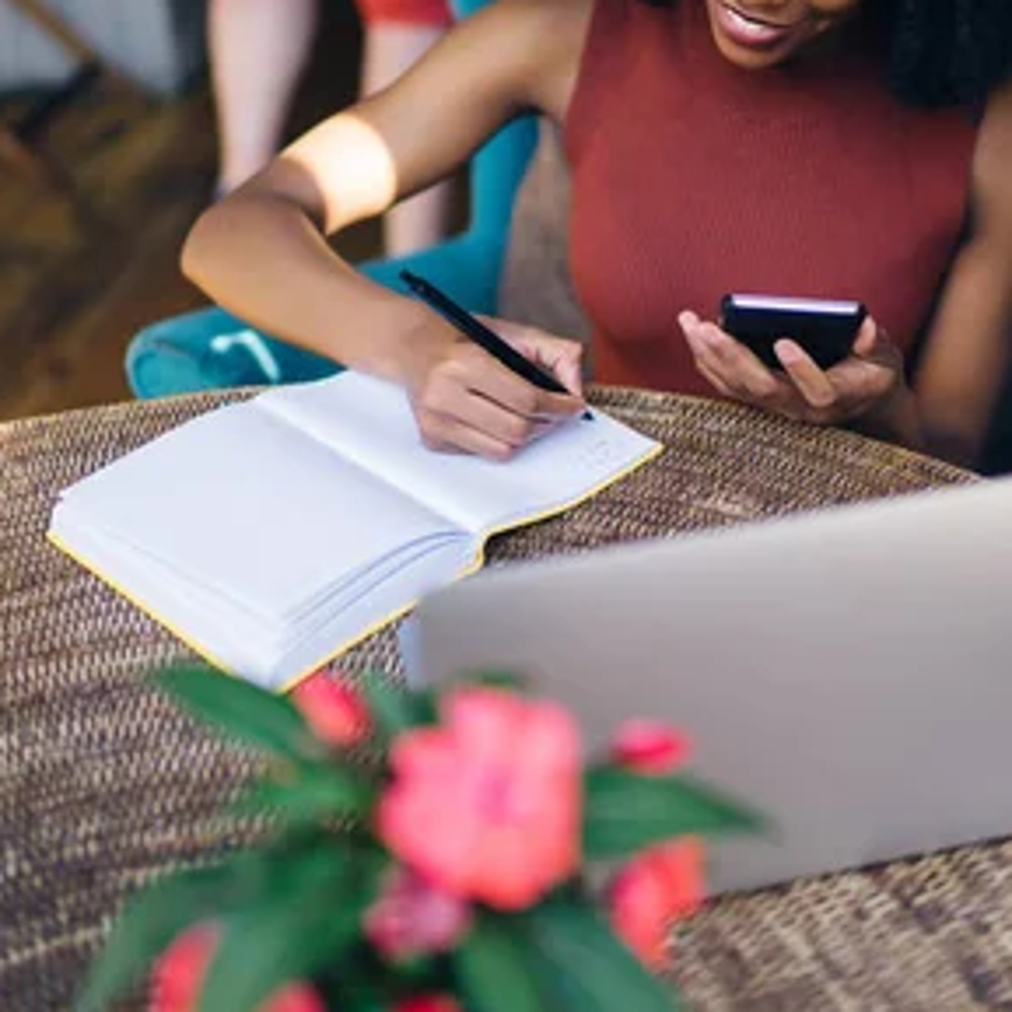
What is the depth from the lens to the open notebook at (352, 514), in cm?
122.9
